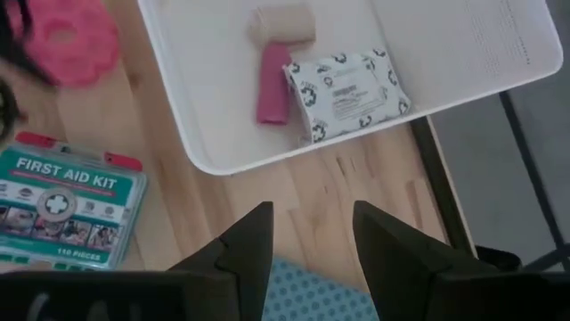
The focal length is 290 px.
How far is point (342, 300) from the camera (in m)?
0.38
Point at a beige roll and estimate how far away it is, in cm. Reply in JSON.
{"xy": [282, 22], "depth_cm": 41.6}
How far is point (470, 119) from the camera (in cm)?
159.4
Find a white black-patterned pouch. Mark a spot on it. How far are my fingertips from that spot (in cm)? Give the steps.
Where the fingertips would meet: at (312, 211), depth: about 10.9 cm
White black-patterned pouch: at (347, 89), depth: about 39.4 cm
Ahead = object depth - fingertip depth = 39.4 - 10.9 = 28.5 cm
Right of the fingertips: about 7.6 cm
Down from the fingertips: about -11.8 cm
Distance = sqrt(ahead^2 + right^2 + down^2) = sqrt(28.5^2 + 7.6^2 + (-11.8)^2) = 31.8 cm
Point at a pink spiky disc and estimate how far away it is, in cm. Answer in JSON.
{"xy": [76, 40], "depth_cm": 37.0}
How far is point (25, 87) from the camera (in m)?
0.35
